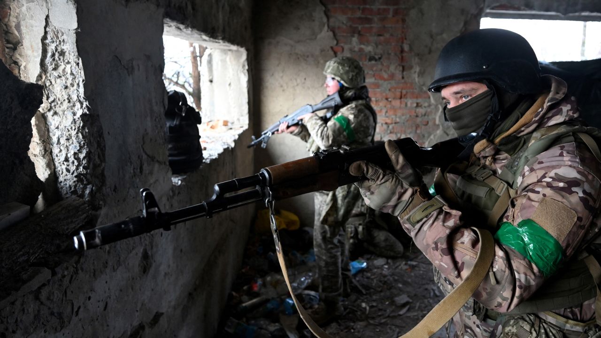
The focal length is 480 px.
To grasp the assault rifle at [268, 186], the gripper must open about 6.9 cm.
